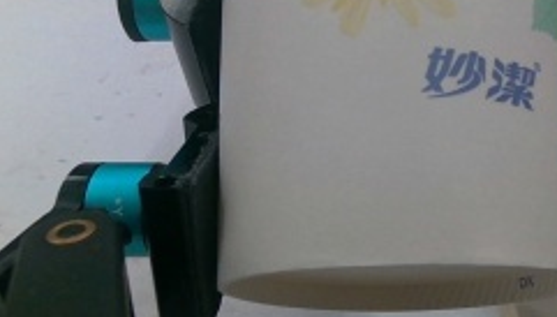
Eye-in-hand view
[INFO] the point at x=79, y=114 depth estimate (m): 0.32
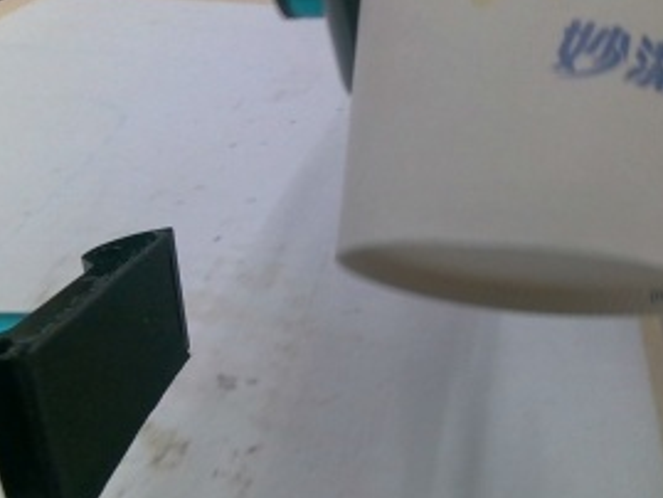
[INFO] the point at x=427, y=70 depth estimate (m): 0.07
